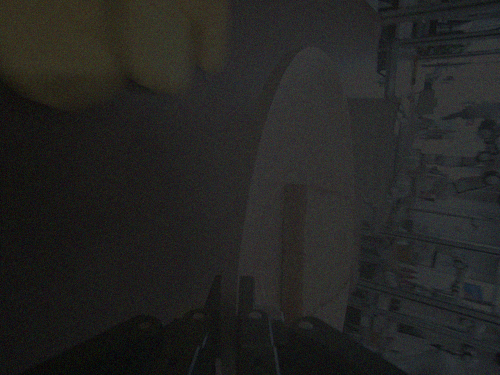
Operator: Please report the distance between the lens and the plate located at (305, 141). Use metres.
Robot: 0.260 m
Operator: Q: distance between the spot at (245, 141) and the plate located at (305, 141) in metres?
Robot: 0.126 m
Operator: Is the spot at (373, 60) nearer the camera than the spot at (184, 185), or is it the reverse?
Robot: the spot at (184, 185)
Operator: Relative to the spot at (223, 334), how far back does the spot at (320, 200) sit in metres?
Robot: 0.138 m
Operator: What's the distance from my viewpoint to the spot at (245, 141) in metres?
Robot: 0.145 m
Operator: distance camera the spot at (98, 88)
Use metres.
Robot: 0.238 m
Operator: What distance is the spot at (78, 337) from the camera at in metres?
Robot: 0.267 m
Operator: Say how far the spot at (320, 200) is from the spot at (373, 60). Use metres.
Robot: 1.117 m
